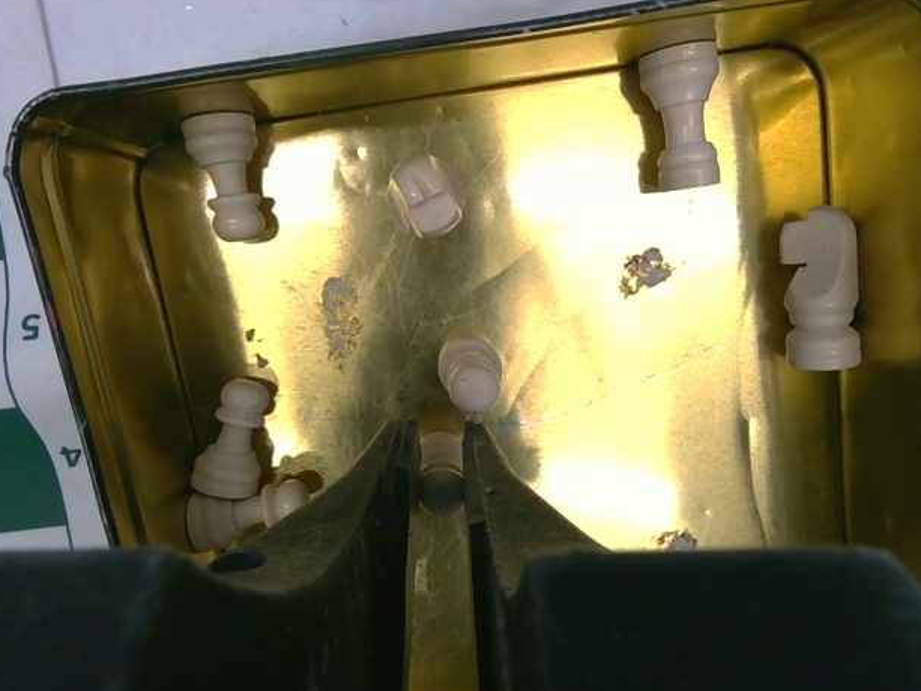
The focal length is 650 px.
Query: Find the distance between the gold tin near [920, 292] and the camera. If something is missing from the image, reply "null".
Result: 135 millimeters
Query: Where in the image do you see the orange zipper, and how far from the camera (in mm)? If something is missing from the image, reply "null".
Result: null
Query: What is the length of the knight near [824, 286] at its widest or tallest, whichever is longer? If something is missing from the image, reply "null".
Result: 38 millimeters
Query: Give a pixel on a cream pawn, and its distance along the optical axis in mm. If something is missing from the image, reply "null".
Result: [469, 379], 141 millimeters
